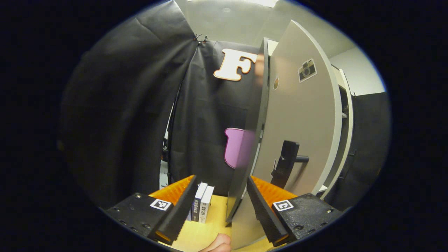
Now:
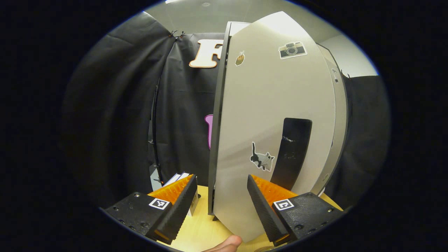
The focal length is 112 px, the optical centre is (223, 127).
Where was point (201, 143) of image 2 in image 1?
[217, 154]
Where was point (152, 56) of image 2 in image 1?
[176, 59]
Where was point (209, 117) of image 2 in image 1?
[230, 131]
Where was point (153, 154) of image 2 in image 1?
[166, 162]
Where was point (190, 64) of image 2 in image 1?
[214, 74]
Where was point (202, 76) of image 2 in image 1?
[226, 89]
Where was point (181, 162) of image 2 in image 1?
[193, 171]
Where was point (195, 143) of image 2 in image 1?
[211, 153]
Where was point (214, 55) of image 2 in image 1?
[238, 68]
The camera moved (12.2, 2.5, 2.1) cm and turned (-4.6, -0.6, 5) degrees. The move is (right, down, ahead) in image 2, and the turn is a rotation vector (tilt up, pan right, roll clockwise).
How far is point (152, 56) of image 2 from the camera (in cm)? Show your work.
Match in image 1: (176, 59)
Lens distortion: too large to triangulate
Estimated depth: about 43.1 cm
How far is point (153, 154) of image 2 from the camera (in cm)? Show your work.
Match in image 1: (166, 162)
Lens distortion: too large to triangulate
Estimated depth: about 64.9 cm
